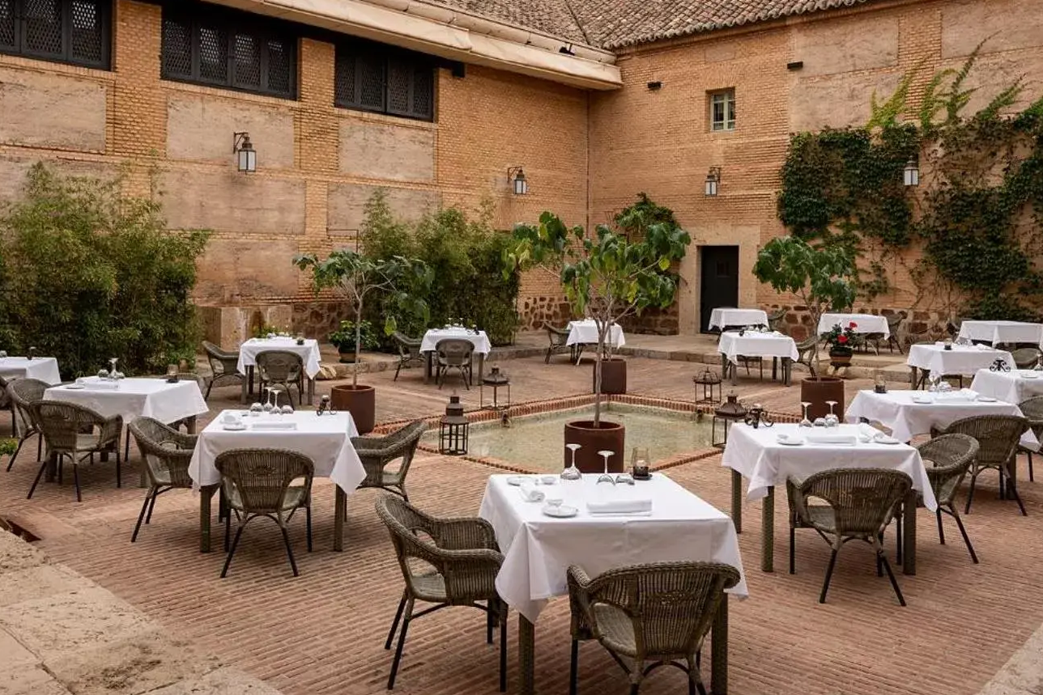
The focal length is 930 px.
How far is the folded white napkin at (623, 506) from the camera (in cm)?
432.4
